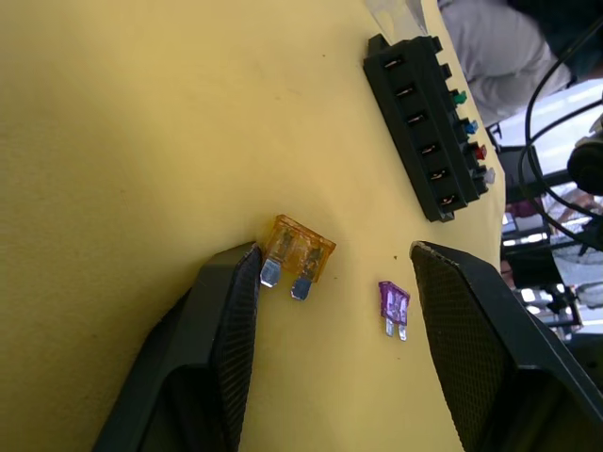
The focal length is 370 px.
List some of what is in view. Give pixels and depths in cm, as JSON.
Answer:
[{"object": "orange fuse", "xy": [297, 252], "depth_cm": 10.2}]

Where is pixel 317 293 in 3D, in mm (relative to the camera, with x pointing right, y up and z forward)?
(5, -21, 112)

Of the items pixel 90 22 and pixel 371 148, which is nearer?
pixel 90 22

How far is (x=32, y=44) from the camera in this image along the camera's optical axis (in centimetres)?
6.8

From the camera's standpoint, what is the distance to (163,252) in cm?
7.8

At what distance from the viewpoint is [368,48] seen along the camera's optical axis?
206mm

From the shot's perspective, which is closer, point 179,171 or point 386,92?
point 179,171

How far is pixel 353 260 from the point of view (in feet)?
0.431

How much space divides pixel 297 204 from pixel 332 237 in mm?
18

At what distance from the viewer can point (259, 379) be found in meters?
0.086

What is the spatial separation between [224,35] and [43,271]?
8.1cm

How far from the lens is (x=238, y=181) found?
9.9 centimetres

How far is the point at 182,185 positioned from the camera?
0.280 feet

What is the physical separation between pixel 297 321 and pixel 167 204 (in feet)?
0.153

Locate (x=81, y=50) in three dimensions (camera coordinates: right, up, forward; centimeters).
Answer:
(-4.4, 3.5, 7.4)

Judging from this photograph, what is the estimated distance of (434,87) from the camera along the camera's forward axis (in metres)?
0.182

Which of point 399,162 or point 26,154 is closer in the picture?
point 26,154

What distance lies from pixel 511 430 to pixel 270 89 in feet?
0.350
